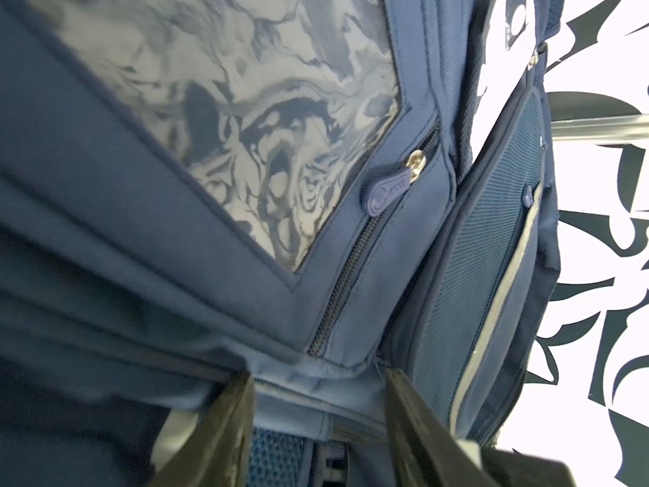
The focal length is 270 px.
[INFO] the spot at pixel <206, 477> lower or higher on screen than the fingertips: Lower
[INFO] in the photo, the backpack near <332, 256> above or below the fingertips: Above
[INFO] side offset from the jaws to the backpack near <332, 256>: Right 8 mm
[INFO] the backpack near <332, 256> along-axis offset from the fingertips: 32 mm
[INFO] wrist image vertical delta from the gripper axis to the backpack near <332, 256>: Up 32 mm
